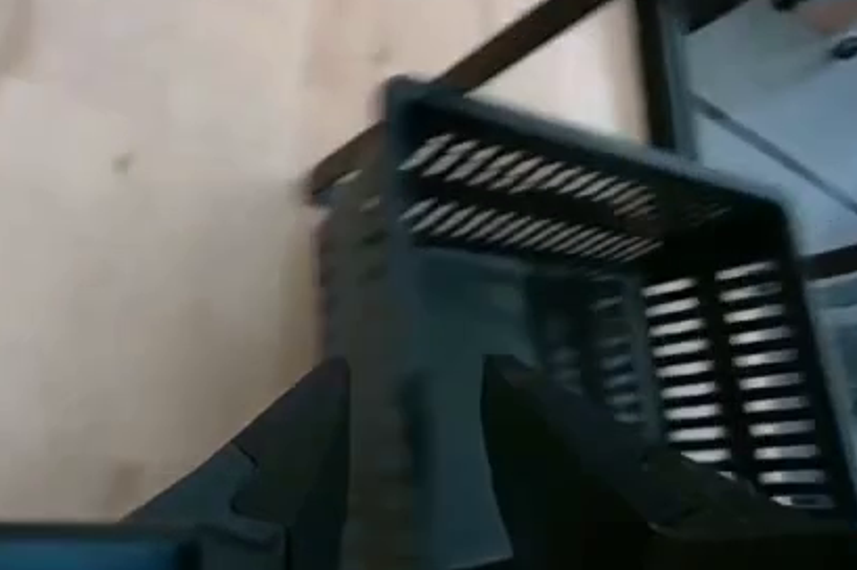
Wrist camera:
Q: lateral offset of the black basket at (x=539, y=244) from the end effector's fingertips.
A. 2.3 inches to the right
B. 2.3 inches to the left
A
